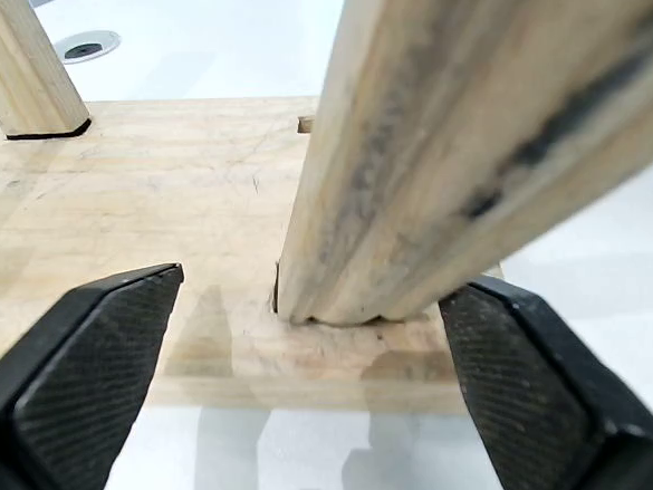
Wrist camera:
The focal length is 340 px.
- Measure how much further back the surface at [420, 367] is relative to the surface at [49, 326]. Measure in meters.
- 0.04 m
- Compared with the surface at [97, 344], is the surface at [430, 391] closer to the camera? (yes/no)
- no
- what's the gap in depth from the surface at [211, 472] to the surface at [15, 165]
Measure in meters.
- 0.06 m
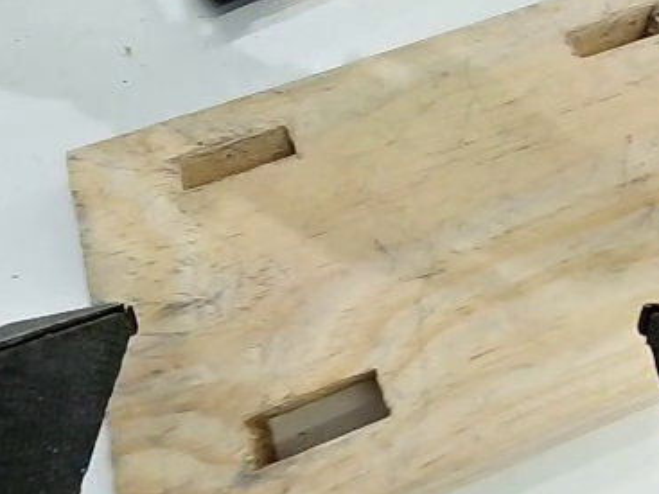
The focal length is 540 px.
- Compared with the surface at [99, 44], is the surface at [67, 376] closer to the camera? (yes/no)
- yes
